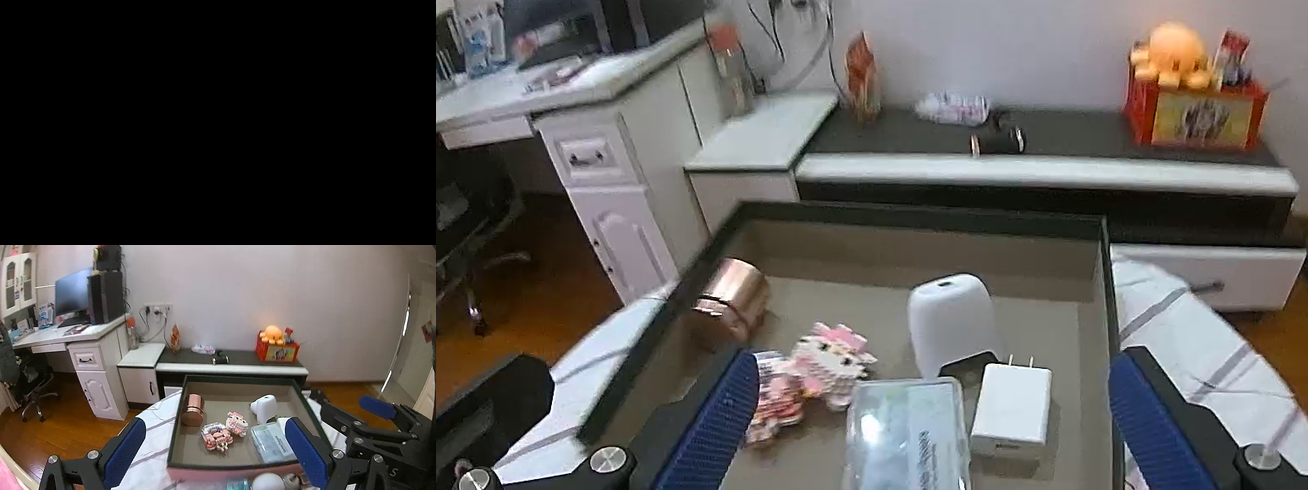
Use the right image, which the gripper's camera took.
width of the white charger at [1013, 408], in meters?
0.041 m.

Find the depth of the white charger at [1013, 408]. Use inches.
10.6 in.

